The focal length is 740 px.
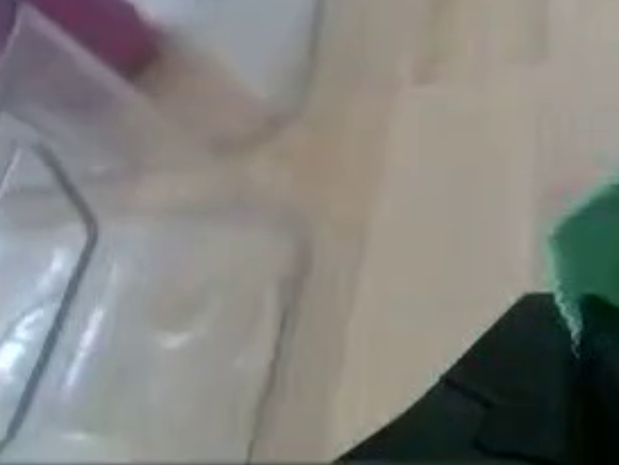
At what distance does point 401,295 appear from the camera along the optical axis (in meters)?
0.177

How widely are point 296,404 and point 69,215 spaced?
0.125 m

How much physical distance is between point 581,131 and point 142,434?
135 mm

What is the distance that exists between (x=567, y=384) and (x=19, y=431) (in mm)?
192

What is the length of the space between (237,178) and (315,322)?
62 mm

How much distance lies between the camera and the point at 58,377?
0.758 ft

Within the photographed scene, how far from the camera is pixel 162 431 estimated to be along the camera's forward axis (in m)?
0.199

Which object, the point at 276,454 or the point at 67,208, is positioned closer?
the point at 276,454

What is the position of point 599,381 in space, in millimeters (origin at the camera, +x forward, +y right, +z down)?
(77, 32, 17)

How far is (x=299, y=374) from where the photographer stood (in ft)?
0.602

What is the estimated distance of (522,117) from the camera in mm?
181

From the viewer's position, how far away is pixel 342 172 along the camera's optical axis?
0.683 feet

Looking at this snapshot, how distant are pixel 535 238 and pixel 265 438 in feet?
0.258

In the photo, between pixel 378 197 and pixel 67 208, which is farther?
pixel 67 208

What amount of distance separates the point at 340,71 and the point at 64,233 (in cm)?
10.6

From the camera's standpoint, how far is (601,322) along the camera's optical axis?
8.5 cm

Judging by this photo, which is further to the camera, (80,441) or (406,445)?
(80,441)

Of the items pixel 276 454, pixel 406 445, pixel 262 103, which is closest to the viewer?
pixel 406 445

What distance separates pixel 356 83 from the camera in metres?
0.224

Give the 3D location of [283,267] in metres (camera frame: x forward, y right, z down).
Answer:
(0.203, -0.006, 0.009)

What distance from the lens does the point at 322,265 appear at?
0.642 ft

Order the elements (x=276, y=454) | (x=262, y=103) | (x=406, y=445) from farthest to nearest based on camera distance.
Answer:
(x=262, y=103) → (x=276, y=454) → (x=406, y=445)

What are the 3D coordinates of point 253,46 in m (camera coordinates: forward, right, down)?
(0.260, -0.018, -0.064)
